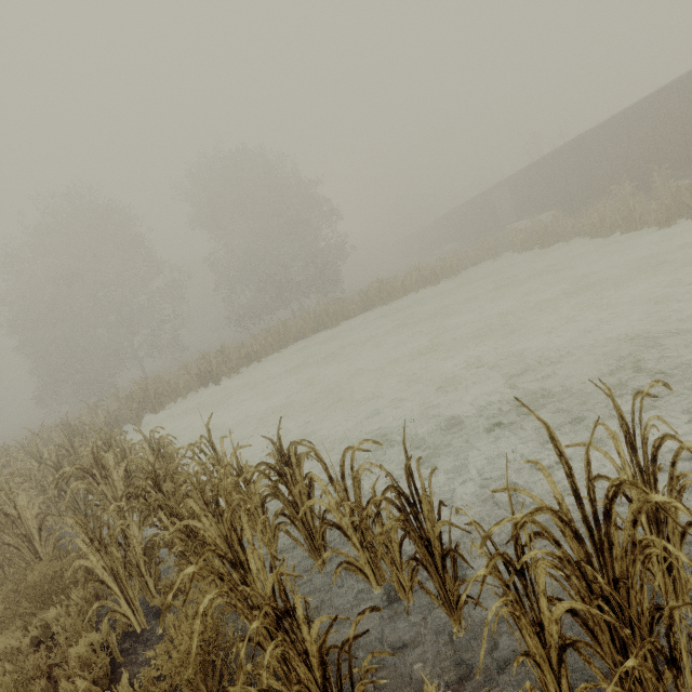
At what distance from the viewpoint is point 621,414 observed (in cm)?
231

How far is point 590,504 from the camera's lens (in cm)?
178

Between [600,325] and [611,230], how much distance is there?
1287 centimetres

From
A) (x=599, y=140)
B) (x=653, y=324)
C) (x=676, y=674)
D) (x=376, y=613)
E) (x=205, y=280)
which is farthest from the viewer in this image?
(x=205, y=280)

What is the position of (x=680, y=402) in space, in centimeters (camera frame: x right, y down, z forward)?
(445, 75, 460)

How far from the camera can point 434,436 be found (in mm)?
6102

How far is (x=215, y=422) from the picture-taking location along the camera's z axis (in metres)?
12.8

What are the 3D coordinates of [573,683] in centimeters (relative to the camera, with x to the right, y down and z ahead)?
(152, 225, 231)

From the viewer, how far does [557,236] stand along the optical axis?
21.7 meters

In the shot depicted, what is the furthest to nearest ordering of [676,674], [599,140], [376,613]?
[599,140] → [376,613] → [676,674]

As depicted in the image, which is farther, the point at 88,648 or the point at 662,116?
the point at 662,116

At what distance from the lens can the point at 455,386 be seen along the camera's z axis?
791 centimetres

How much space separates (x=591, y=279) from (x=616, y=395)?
9.36 meters

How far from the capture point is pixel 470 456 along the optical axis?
514cm

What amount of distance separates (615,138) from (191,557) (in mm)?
25410

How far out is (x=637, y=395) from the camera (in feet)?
7.79

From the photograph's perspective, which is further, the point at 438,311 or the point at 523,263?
the point at 523,263

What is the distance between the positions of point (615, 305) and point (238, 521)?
10.3 m

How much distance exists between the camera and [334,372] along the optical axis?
1377cm
